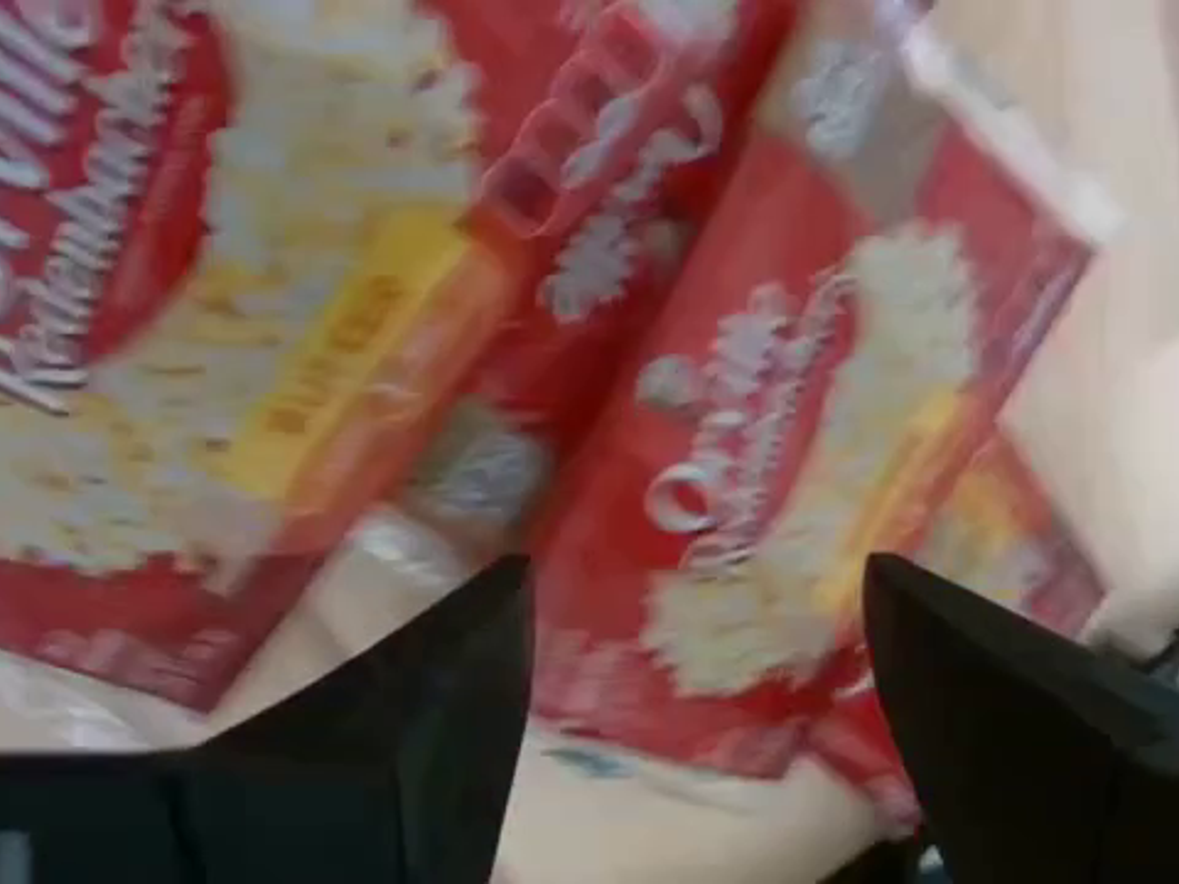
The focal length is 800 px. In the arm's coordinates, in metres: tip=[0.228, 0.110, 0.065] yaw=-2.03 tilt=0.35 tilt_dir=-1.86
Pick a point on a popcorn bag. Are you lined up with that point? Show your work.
Popcorn bag: at (892, 256)
Spot straight below the gripper: (604, 468)
Offset right in the image ≈ 0.065 m
Offset up in the image ≈ 0.039 m
Image right, in the arm's axes = (cos(yaw), sin(yaw)) = (cos(-2.03), sin(-2.03)) = (-0.443, -0.896)
Image up, in the arm's axes = (-sin(yaw), cos(yaw)) = (0.896, -0.443)
Move = offset right × image right + offset up × image up = 0.065 × (-0.443, -0.896) + 0.039 × (0.896, -0.443) = (0.006, -0.076) m
Target = tip + move = (0.228, 0.110) + (0.006, -0.076) = (0.234, 0.034) m
Length of the move = √(0.006² + (-0.076)²) = 0.076 m
Lined up (within 0.02 m)? 0.076 ≥ 0.02, so no
